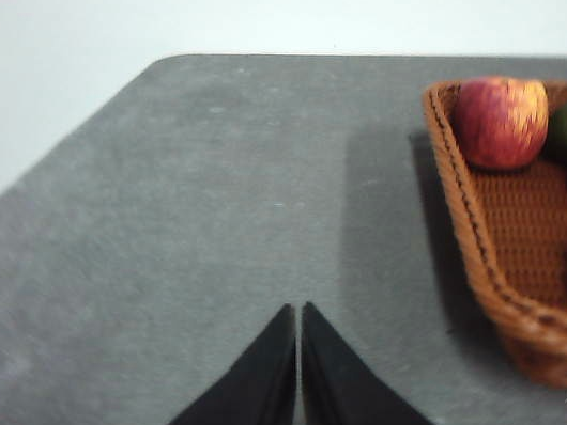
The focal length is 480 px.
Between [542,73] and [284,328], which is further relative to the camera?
[542,73]

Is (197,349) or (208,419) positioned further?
(197,349)

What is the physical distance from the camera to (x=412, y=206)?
368 millimetres

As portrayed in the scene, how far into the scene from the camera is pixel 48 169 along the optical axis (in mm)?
432

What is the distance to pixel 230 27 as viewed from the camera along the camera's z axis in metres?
0.687

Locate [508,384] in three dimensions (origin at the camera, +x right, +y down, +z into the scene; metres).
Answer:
(0.111, 0.085, 0.239)

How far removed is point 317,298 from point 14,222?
23.3 cm

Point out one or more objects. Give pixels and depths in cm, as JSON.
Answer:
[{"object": "basket", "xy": [504, 298], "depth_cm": 20.6}]

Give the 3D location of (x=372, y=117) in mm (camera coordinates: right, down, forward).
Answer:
(95, -101, 511)

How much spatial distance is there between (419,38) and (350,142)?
0.300 m

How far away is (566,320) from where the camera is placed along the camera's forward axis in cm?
19.1

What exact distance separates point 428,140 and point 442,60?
26.4 centimetres

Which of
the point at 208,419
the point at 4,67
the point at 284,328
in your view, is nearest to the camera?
the point at 208,419

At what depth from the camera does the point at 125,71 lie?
2.419ft

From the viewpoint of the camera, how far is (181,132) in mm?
491

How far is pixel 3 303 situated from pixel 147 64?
0.515 meters

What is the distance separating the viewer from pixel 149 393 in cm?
24.2

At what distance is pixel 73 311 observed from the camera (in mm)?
289
